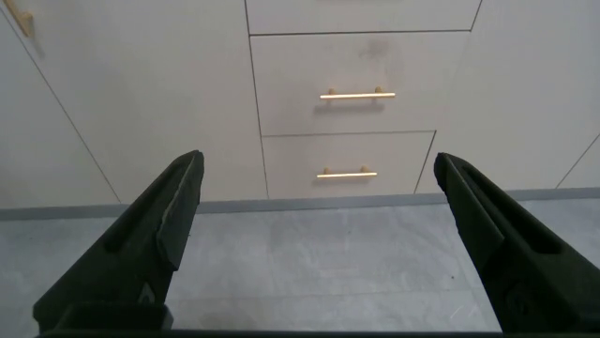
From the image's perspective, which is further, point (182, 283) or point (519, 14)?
point (182, 283)

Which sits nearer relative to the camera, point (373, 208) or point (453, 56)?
point (453, 56)

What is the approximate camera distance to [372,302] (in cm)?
68.0

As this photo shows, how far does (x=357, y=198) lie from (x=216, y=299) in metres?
0.456

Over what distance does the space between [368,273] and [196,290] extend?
41.4 cm

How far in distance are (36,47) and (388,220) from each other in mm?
856

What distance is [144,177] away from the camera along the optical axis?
789mm

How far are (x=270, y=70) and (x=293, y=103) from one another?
8.6 cm

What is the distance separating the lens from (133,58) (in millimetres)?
569

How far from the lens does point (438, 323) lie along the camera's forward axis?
2.100 ft

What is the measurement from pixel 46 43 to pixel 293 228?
2.145 ft

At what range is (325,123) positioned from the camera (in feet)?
2.239

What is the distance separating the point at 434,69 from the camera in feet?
1.981

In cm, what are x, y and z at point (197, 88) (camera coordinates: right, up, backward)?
(-20.3, 15.9, -61.6)

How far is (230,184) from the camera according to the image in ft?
2.669

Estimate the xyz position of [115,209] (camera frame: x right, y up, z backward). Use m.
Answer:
(-0.533, -0.121, -0.893)

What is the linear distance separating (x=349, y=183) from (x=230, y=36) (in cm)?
47.3

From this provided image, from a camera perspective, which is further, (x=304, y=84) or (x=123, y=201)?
(x=123, y=201)

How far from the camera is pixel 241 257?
31.05 inches

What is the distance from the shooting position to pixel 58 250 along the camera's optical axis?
0.821m

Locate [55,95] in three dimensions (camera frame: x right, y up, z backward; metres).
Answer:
(-0.491, 0.148, -0.617)
